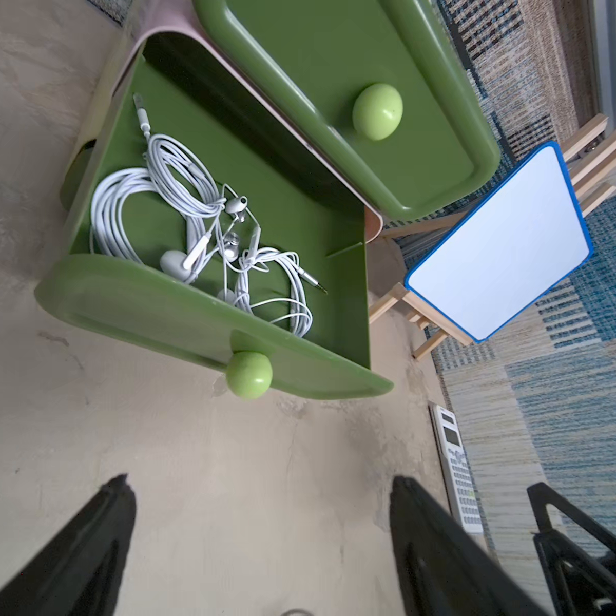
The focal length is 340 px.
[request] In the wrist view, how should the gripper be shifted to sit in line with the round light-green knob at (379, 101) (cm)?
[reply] right 5.3 and up 9.3
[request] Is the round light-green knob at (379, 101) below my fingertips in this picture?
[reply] no
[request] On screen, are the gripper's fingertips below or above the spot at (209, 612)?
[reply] above
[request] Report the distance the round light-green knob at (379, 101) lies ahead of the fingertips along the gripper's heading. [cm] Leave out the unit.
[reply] 11.9
